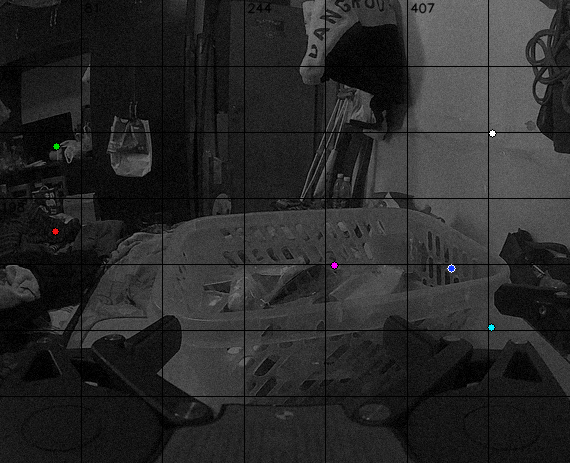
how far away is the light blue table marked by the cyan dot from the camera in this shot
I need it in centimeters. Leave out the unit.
33.1
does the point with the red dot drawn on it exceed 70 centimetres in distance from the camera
Yes.
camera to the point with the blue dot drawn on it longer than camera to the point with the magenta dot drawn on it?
Yes.
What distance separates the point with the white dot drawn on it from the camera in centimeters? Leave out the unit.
77.0
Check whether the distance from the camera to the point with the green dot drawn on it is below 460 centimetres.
Yes.
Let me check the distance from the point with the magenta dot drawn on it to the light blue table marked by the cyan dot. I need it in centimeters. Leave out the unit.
26.3
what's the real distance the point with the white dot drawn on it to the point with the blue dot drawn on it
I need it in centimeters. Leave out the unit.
74.8
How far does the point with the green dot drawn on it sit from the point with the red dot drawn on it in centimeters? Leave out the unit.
155.0
